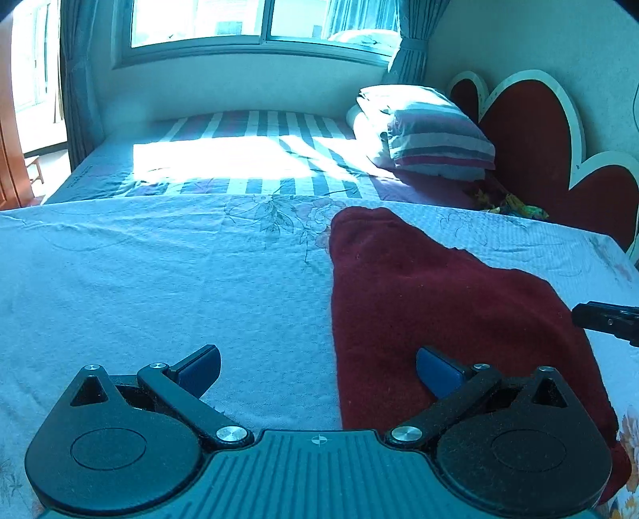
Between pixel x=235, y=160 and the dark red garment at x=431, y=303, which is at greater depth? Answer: Pixel x=235, y=160
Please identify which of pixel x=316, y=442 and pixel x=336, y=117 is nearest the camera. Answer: Pixel x=316, y=442
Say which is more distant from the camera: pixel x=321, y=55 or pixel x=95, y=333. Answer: Pixel x=321, y=55
